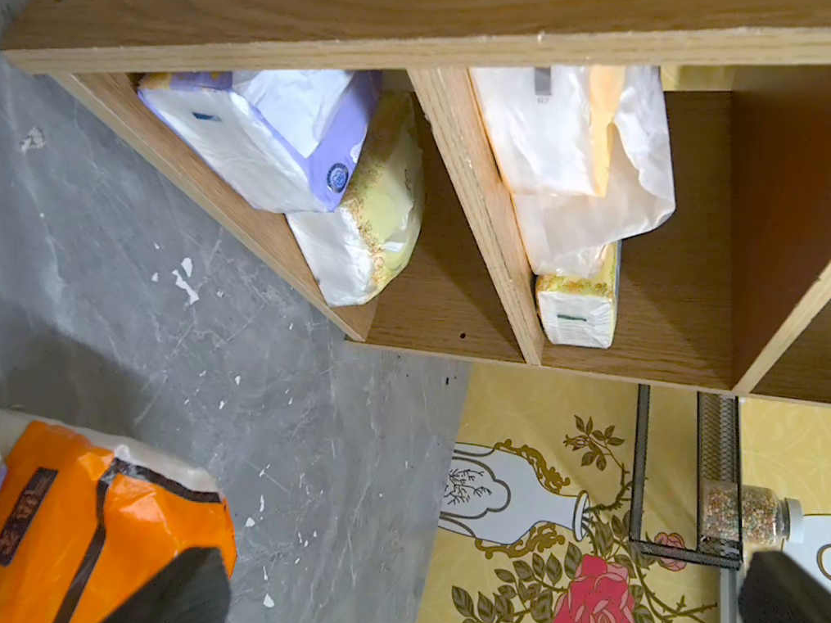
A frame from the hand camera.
The arm's lateral step to align the jaws with the orange pack located at (x=91, y=521) is 12.7 cm to the left.
Looking down the gripper's axis, the fingertips are behind the orange pack located at (x=91, y=521) by 6.5 cm.
